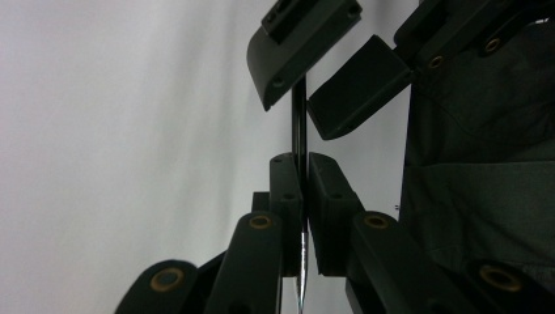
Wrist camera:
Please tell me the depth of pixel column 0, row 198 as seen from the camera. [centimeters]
14.6 centimeters
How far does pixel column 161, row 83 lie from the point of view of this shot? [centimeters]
16.5 centimeters
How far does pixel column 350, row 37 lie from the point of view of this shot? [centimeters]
18.8 centimeters
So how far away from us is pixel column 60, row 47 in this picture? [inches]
6.3 inches
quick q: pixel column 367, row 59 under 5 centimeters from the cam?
no
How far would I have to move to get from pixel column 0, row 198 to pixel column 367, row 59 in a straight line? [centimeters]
19.0 centimeters
